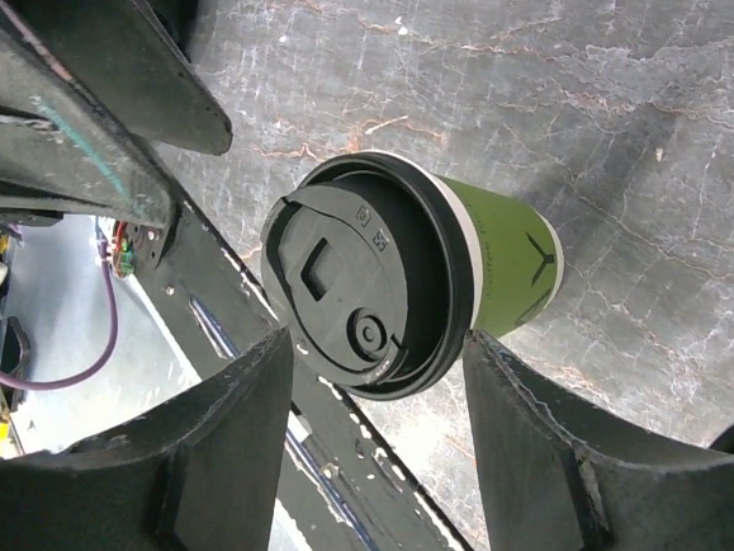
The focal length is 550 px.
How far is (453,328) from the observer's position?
171 millimetres

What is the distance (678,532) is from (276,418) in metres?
0.093

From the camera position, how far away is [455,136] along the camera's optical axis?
0.299 metres

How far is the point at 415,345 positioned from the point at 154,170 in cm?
9.1

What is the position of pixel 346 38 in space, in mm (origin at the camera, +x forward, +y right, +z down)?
(348, -13, -150)

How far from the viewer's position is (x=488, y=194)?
0.748 feet

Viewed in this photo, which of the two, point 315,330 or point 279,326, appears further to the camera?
point 279,326

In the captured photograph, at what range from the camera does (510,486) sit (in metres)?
0.096

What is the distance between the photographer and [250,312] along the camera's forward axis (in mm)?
435

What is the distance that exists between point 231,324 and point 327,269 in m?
0.279

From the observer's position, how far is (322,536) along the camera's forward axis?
390mm

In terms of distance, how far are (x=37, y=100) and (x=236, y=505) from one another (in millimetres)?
109

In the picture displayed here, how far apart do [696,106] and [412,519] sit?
271 mm

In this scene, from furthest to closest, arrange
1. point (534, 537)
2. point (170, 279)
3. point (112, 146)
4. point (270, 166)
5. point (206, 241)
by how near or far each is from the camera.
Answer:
point (170, 279), point (206, 241), point (270, 166), point (112, 146), point (534, 537)

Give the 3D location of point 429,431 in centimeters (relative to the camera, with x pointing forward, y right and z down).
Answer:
(32.4, 3.7, 9.2)

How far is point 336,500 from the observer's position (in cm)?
37.8

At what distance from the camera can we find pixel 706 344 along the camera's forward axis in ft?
0.730

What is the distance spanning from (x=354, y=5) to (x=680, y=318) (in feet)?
0.852

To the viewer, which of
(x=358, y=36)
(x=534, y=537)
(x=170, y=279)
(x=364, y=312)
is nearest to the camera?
(x=534, y=537)

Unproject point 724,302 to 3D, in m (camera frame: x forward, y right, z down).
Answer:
(0.217, 0.146, 0.011)

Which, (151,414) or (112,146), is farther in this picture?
(112,146)

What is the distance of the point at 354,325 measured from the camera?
0.186m
